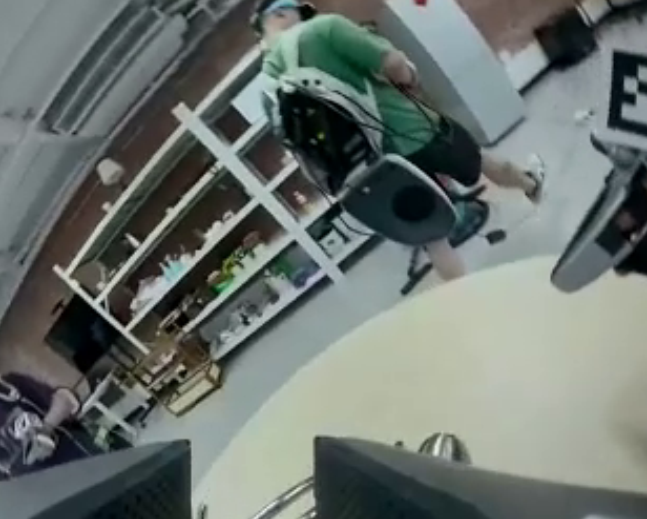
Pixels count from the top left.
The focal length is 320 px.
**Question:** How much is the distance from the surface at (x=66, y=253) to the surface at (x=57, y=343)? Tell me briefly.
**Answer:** Around 119 cm.

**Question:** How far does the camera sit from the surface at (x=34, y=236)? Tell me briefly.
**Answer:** The depth is 297 cm.

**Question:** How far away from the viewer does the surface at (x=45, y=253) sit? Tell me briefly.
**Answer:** About 310 cm from the camera.

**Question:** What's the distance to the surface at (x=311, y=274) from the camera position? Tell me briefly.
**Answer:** 294 cm.

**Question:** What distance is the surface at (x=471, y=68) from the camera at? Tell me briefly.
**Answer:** The depth is 257 cm.

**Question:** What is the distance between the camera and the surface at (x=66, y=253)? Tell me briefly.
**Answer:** Maybe 314 cm.

